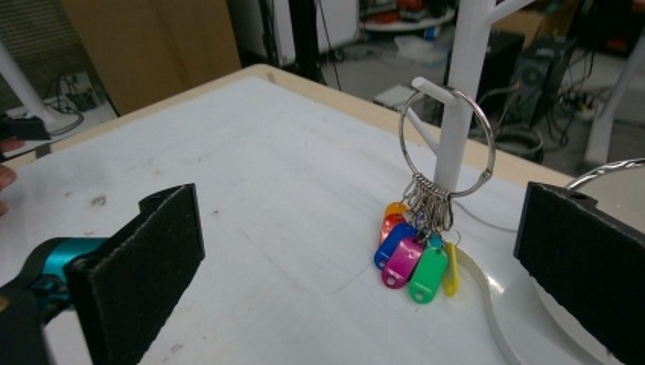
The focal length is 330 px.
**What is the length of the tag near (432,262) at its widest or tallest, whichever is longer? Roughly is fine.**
5 centimetres

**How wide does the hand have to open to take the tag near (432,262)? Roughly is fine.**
2 centimetres

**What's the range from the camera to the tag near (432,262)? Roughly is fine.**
27 centimetres

